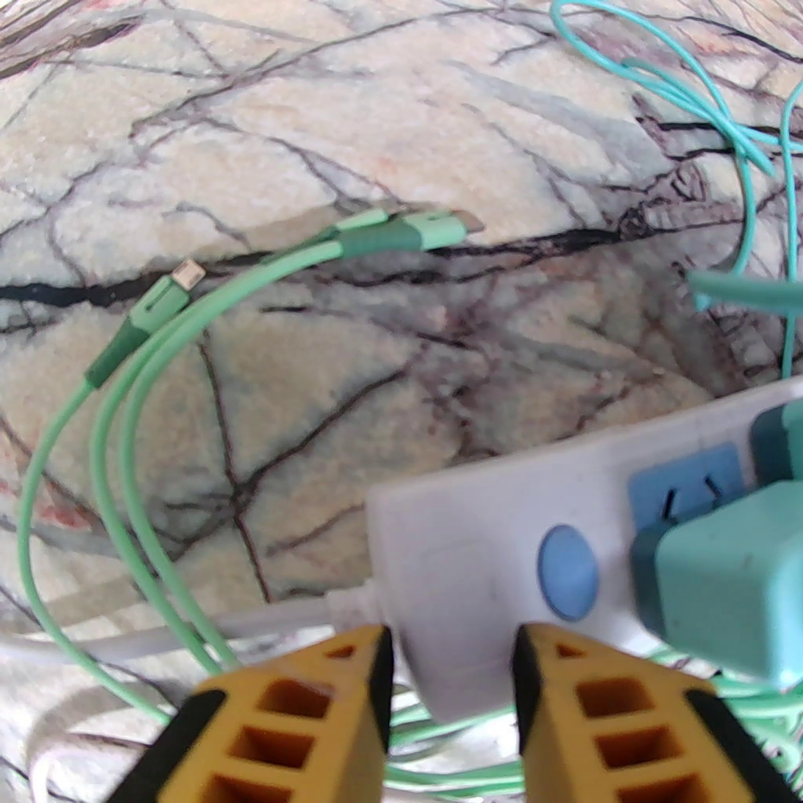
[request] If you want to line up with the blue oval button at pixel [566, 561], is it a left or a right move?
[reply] right
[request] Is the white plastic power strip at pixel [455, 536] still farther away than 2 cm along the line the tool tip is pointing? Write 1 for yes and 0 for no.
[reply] 0
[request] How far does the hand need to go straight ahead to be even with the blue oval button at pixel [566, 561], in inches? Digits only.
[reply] 0.3
